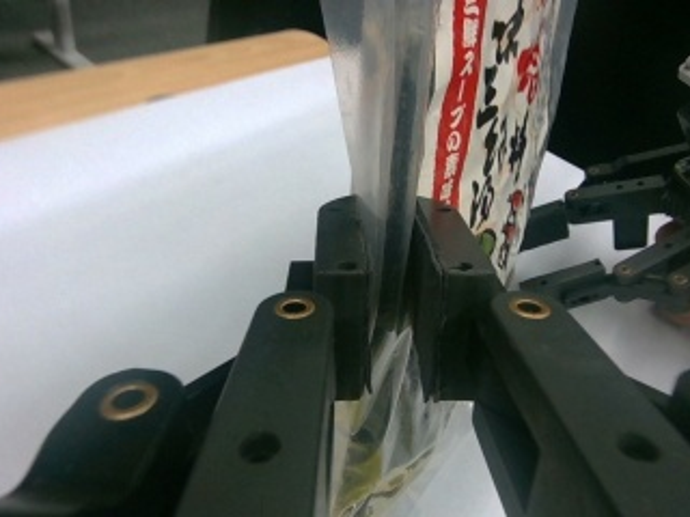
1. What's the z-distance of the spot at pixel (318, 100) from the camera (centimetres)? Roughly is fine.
The spot at pixel (318, 100) sits 40 centimetres from the camera.
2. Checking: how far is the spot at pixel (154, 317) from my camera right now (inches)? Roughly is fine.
Relative to the camera, the spot at pixel (154, 317) sits at a depth of 8 inches.
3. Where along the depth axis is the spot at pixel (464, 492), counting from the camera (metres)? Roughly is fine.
The distance from the camera to the spot at pixel (464, 492) is 0.19 metres.
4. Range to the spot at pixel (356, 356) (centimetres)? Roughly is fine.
The spot at pixel (356, 356) is at a depth of 9 centimetres.
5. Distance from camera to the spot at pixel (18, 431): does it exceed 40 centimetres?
No
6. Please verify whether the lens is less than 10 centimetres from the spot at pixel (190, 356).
No
